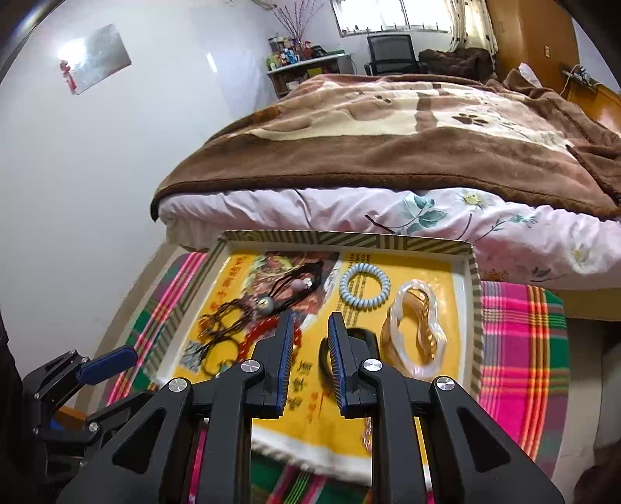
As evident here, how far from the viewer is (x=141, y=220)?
3.703ft

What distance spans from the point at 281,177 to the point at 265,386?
0.50 m

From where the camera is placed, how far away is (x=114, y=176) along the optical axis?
0.91 m

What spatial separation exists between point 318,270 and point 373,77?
1618mm

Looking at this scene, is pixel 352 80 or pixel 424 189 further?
pixel 352 80

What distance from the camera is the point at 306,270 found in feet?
0.92

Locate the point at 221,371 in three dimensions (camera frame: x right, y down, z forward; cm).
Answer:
(-9.4, 12.0, 22.7)

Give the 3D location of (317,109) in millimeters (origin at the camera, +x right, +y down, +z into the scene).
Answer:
(35, -591, 797)

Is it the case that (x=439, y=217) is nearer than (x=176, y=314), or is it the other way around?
(x=176, y=314)

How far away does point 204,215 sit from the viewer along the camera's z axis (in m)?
0.57

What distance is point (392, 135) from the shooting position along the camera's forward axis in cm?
56.0

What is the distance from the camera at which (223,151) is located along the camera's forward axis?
0.66 m

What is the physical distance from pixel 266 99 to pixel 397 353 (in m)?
2.36

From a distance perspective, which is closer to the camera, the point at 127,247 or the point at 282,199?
the point at 282,199

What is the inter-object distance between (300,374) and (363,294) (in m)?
0.10

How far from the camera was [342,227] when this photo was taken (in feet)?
1.41

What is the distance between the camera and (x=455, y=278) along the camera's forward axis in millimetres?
223

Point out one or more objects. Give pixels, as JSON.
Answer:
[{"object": "pale blue coil band", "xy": [365, 285]}]
